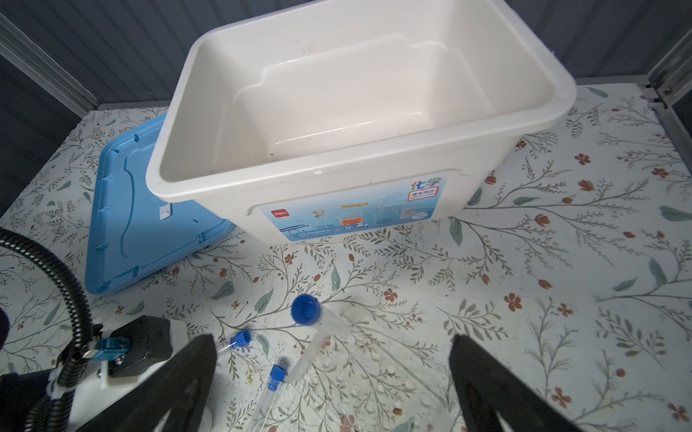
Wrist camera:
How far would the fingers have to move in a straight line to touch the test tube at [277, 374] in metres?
0.208
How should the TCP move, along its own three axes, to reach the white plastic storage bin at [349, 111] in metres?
0.031 right; 0.045 up; 0.352 forward
